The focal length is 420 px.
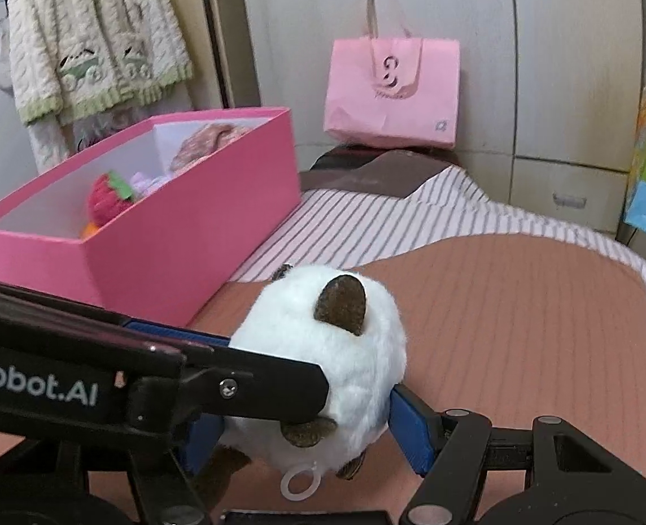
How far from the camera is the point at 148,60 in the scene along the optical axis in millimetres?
1108

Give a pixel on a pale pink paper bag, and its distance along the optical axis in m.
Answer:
(392, 93), 0.919 m

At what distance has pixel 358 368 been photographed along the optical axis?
125 millimetres

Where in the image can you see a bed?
(525, 308)

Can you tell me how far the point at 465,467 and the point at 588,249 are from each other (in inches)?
15.05

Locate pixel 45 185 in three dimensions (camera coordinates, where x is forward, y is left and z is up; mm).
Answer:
(361, 283, 87)

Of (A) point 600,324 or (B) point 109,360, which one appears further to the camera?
(A) point 600,324

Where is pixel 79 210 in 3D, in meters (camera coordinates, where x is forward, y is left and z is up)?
(0.410, 0.269, 0.063)

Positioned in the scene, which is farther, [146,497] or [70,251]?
[70,251]

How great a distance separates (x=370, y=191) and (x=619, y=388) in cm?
40.5

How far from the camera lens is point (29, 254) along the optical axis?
9.43 inches

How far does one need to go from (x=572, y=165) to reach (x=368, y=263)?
91.5cm

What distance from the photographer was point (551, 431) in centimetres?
8.0

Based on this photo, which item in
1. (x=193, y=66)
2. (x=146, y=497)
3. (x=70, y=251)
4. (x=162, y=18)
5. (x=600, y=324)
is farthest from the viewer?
(x=193, y=66)

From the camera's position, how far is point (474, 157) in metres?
1.059

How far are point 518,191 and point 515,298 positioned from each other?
2.899 feet

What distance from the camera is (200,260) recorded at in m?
0.317

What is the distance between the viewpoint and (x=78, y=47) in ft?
2.911

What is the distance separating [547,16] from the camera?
78.9cm
